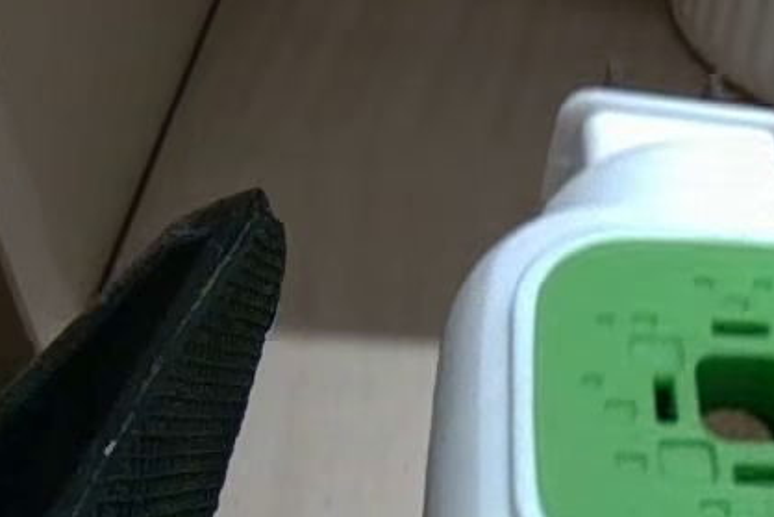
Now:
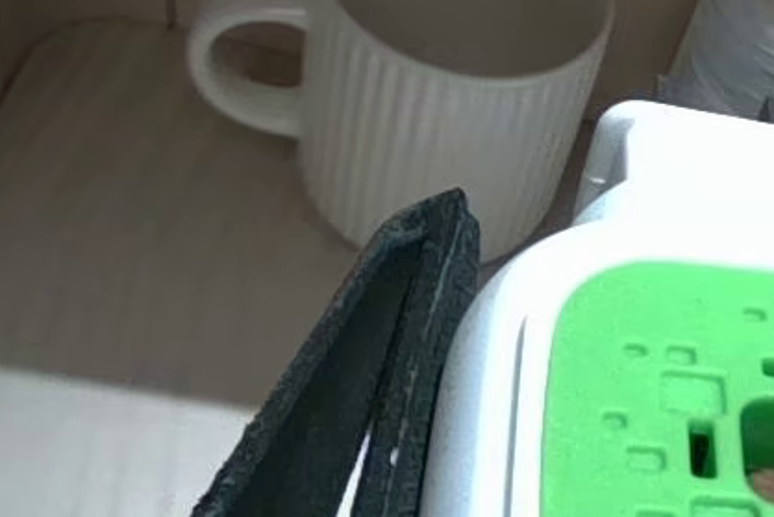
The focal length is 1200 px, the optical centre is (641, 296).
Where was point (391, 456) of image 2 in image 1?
on the gripper
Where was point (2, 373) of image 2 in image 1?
[301, 337]
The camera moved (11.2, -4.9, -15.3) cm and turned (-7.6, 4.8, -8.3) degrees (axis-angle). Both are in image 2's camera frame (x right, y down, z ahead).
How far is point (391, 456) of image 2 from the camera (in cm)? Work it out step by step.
Match in image 1: it moves with the camera, so can't triangulate
Depth by eye: about 8.7 cm
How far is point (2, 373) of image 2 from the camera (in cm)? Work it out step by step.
Match in image 1: (301, 337)
Lens distortion: small
Corrected for the turn = (301, 337) rotated by (7.6, -4.8, 8.3) degrees = (196, 118)
Parallax in y = 118 - 373 = -255 px
Pixels from centre = 118 - 296 = -178 px
Depth = (focal length * move down - pixels from centre * move ahead) / parallax = (1200 * (-4.9) - (-178) * (-15.3)) / (-255) = (-5880 - 2723.4) / (-255) = -8603.4 / (-255) = 33.7 cm
